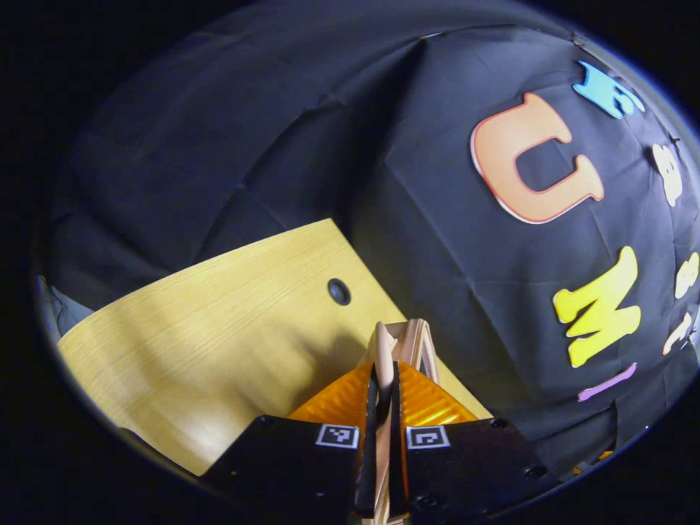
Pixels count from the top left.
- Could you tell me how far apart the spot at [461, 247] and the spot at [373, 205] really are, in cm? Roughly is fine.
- 20 cm
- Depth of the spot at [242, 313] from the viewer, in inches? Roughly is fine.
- 10 in
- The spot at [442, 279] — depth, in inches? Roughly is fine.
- 18 in
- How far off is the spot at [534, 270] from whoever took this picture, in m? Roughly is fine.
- 0.37 m
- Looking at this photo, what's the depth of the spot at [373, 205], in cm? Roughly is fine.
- 46 cm
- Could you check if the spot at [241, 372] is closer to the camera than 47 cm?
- yep
